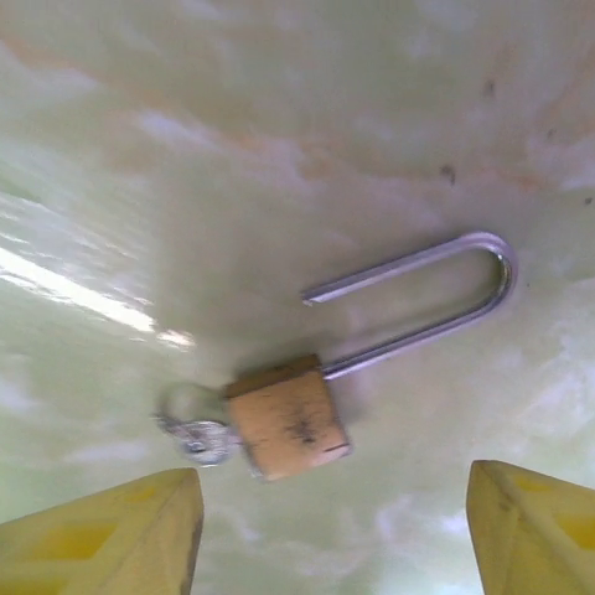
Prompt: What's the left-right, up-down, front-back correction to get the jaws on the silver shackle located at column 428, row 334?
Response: right by 2.5cm, up by 1.0cm and forward by 4.3cm

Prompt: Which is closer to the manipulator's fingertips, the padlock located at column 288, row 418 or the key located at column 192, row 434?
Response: the padlock

